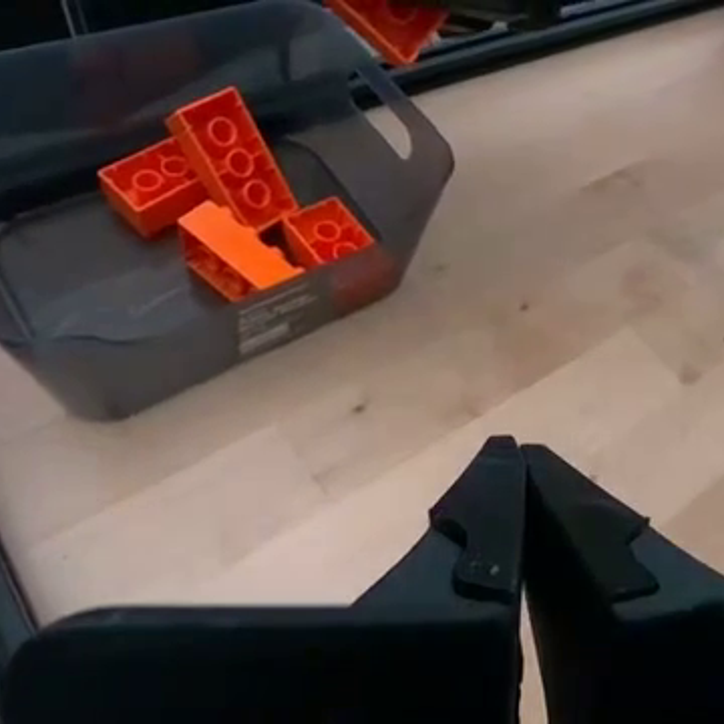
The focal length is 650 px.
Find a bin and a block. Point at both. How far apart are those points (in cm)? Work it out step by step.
Bin: at (1, 127), depth ~ 28.7 cm
Block: at (212, 123), depth ~ 30.8 cm
Difference in the image plane ~ 8.7 cm
Depth difference = 30.8 - 28.7 = 2.1 cm
Distance = sqrt(difference in the image plane**2 + depth difference**2) = sqrt(8.7**2 + 2.1**2) = 8.9 cm
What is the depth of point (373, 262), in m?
0.304
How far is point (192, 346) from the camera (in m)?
0.269
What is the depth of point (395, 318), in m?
0.343
